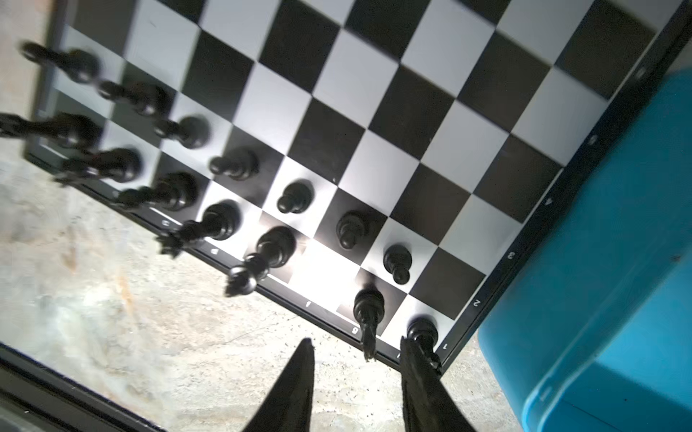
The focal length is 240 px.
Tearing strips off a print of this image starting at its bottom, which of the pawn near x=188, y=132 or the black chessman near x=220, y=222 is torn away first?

The black chessman

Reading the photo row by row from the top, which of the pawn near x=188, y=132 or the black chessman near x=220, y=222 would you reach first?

The pawn

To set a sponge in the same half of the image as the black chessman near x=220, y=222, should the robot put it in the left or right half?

Left

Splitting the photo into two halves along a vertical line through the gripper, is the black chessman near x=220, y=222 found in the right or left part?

Left

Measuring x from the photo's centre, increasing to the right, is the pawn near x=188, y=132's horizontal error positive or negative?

Negative

